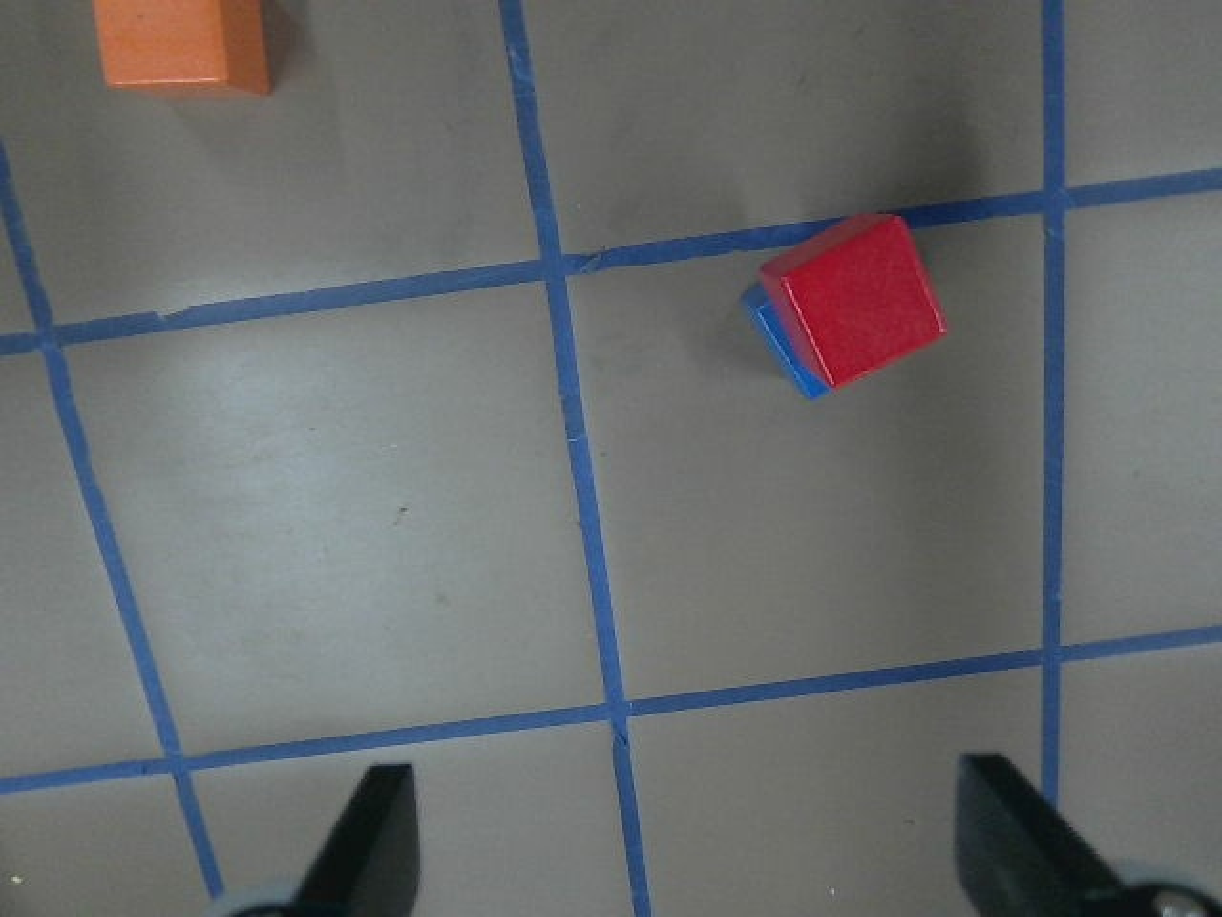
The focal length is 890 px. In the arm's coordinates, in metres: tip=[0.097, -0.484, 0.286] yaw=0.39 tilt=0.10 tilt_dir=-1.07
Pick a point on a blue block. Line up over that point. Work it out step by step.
Blue block: at (757, 304)
Going straight down, the gripper lands at: (632, 451)
Gap right in the image ~ 0.054 m
Gap up in the image ~ 0.073 m
Image right, in the arm's axes = (cos(yaw), sin(yaw)) = (cos(0.39), sin(0.39)) = (0.925, 0.380)
Image up, in the arm's axes = (-sin(yaw), cos(yaw)) = (-0.380, 0.925)
Move = gap right * image right + gap up * image up = 0.054 * (0.925, 0.380) + 0.073 * (-0.380, 0.925) = (0.022, 0.088) m
Goal = tip + move = (0.097, -0.484) + (0.022, 0.088) = (0.119, -0.396) m
Length of the move = sqrt(0.022**2 + 0.088**2) = 0.091 m
Already lined up (within 0.02 m)? 0.091 >= 0.02, so no
